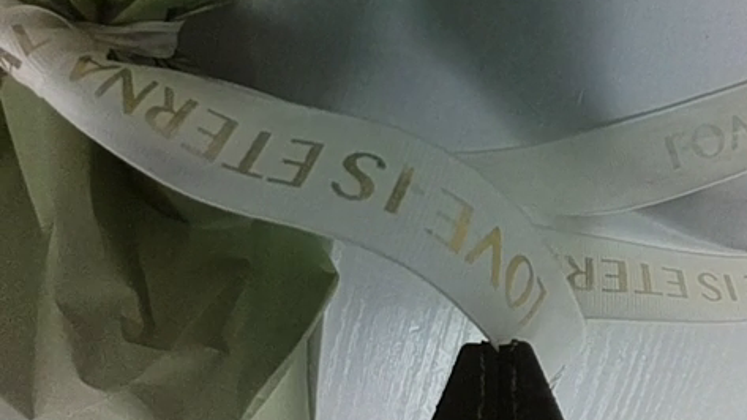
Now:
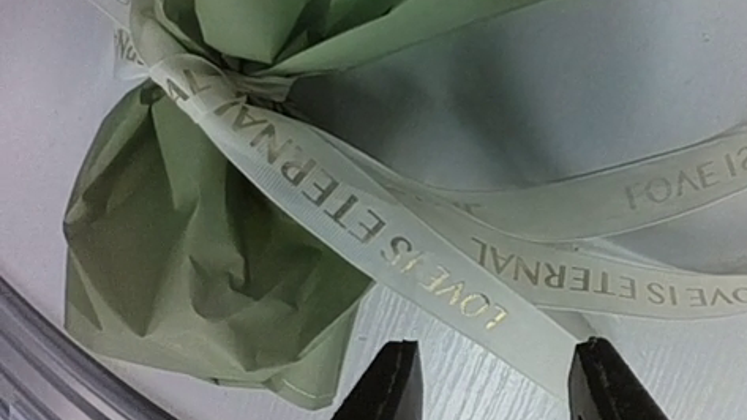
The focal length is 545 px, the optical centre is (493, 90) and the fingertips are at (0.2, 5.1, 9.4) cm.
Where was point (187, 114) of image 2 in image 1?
[27, 87]
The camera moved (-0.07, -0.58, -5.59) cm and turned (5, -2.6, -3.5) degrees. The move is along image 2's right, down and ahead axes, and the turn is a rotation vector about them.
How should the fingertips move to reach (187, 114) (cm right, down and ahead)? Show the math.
Match in image 1: (27, 87)
Lens distortion: too large to triangulate
Depth by eye ≈ 15.1 cm
Right of the camera ≈ -9.5 cm
Down from the camera ≈ 0.7 cm
From the fingertips = (right, down, depth) - fingertips = (-9.5, 0.7, 15.1) - (0.2, 5.1, 9.4) = (-9.7, -4.4, 5.7) cm
Is that point where the fingertips would close? no
